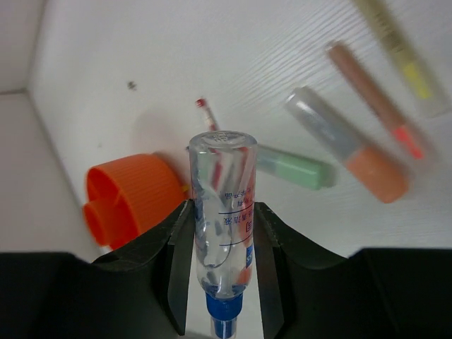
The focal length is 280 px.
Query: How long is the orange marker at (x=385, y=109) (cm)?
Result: 10.7cm
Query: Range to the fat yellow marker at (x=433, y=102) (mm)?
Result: 180mm
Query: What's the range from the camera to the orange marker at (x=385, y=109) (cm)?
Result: 19.8cm
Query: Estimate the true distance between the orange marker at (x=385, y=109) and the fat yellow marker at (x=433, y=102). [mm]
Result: 28mm
